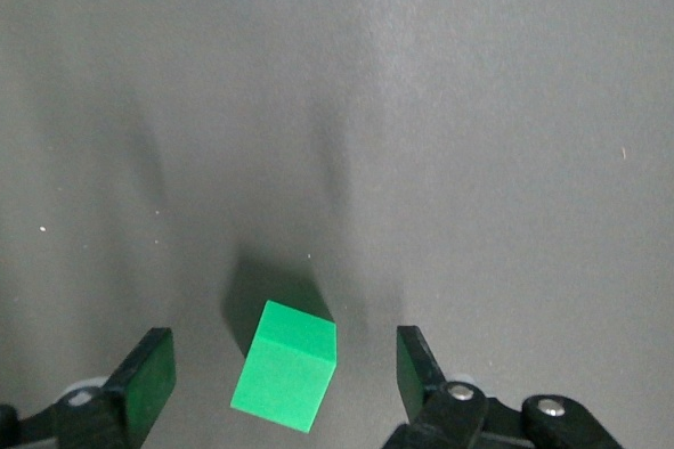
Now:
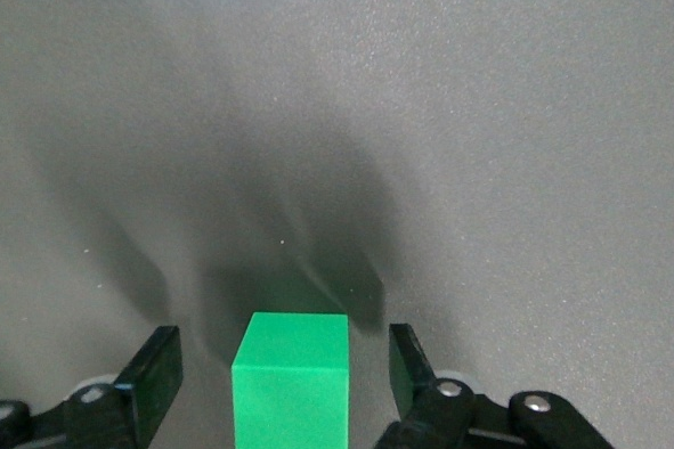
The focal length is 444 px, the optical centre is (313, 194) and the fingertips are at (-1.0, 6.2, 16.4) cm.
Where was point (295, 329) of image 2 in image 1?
[301, 323]
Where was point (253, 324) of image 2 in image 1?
[267, 310]
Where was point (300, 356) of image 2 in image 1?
[302, 344]
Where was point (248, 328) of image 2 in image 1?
[263, 312]
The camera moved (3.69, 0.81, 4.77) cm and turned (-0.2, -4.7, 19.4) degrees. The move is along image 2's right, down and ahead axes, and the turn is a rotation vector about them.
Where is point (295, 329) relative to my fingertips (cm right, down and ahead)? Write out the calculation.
Same point in image 1: (301, 323)
Lens distortion: small
Corrected for the turn = (301, 323) rotated by (0.2, 4.7, -19.4) degrees = (380, 313)
Parallax in x = 380 − 295 = 85 px
Pixels from centre = 380 − 313 = 67 px
Depth = (focal length × move right − pixels from centre × move ahead) ÷ parallax = (444 × 3.69 − 67 × 4.77) ÷ 85 = (1638.36 − 319.59) ÷ 85 = 1318.77 ÷ 85 = 15.5 cm
Right of the camera = (x − centre x) × depth ÷ focal length = (295 − 313) × 15.5 ÷ 444 = -0.6 cm
Down from the camera = (y − centre y) × depth ÷ focal length = (329 − 194) × 15.5 ÷ 444 = 4.7 cm
Offset = (right, down, depth) − fingertips = (-0.6, 4.7, 15.5) − (-1.0, 6.2, 16.4) = (0.4, -1.5, -0.9) cm
If I closed now, would that point be between the fingertips? maybe
